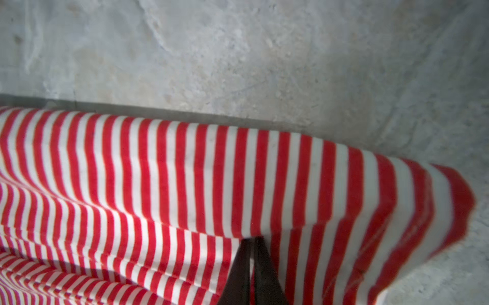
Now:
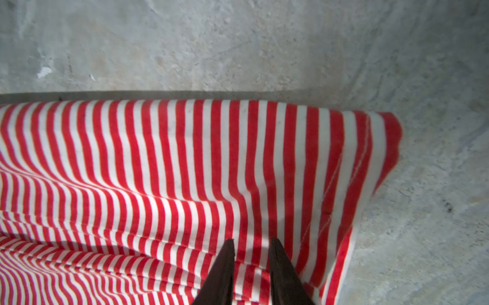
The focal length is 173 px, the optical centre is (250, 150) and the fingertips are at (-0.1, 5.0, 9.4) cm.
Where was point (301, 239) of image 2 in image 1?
[324, 292]
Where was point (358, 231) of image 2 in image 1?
[388, 290]
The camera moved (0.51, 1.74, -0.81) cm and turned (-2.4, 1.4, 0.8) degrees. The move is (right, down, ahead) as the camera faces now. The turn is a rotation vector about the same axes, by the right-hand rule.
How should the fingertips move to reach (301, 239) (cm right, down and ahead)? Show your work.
Same point in image 1: (324, 292)
Lens distortion: small
Corrected for the turn = (324, 292) rotated by (2.4, -1.4, -0.8) degrees = (319, 278)
Shift in y = 278 - 239 = 39 px
Pixels from centre = 278 - 150 = 128 px
Depth = (focal length * move down - pixels from centre * move ahead) / shift = (173 * 1.74 - 128 * (-0.81)) / 39 = (301.02 - (-103.68)) / 39 = 404.7 / 39 = 10.4 cm
Right of the camera ≈ 3.0 cm
Down from the camera ≈ 5.1 cm
From the fingertips = (right, down, depth) - fingertips = (3.0, 5.1, 10.4) - (-0.1, 5.0, 9.4) = (3.1, 0.1, 1.0) cm
Would the fingertips close on that exact spot? maybe
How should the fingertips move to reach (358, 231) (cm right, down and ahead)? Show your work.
Same point in image 1: (388, 290)
Lens distortion: small
Corrected for the turn = (388, 290) rotated by (2.4, -1.4, -0.8) degrees = (379, 274)
Shift in y = 274 - 231 = 43 px
Pixels from centre = 274 - 150 = 124 px
Depth = (focal length * move down - pixels from centre * move ahead) / shift = (173 * 1.74 - 124 * (-0.81)) / 43 = (301.02 - (-100.44)) / 43 = 401.46 / 43 = 9.3 cm
Right of the camera ≈ 5.8 cm
Down from the camera ≈ 4.1 cm
From the fingertips = (right, down, depth) - fingertips = (5.8, 4.1, 9.3) - (-0.1, 5.0, 9.4) = (5.9, -0.9, -0.1) cm
Would the fingertips close on that exact spot? no
